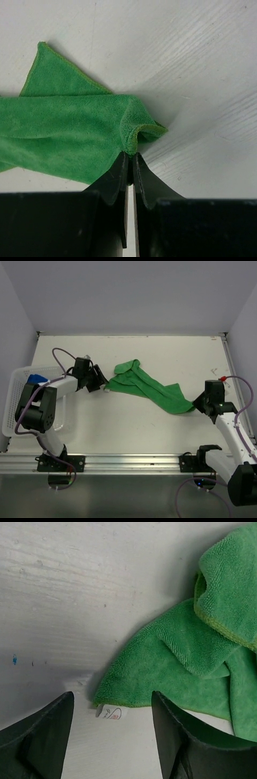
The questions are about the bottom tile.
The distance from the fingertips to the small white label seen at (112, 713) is 0.04 meters.
